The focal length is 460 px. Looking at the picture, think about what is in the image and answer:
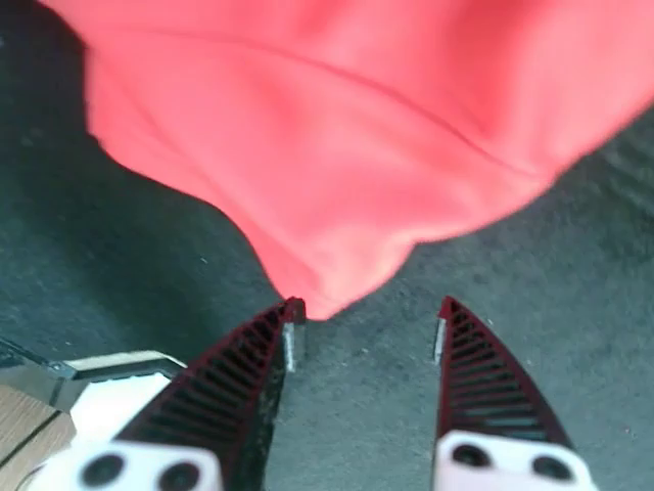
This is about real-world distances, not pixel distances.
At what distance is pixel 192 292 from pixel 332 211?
8.2cm

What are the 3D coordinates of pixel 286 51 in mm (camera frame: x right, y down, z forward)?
(-15, -57, 135)

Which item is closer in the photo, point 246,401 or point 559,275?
point 246,401

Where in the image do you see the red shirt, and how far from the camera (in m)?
[336, 153], 0.153 m

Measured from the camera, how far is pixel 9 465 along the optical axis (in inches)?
10.91

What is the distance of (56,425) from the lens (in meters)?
0.292

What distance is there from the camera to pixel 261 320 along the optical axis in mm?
118

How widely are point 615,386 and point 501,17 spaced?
0.166 metres

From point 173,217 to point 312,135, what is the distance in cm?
6.9

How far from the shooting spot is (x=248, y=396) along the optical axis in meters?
0.094

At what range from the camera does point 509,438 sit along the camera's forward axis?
8.1 centimetres

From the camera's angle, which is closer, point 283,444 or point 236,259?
point 236,259

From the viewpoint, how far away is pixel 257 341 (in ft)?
0.365

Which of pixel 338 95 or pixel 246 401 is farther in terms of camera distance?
pixel 338 95

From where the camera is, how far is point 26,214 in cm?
19.3

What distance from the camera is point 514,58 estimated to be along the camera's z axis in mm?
126

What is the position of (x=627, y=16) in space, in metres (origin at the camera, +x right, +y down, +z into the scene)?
(0.073, -0.057, 0.115)

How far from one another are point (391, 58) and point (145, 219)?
0.114 metres
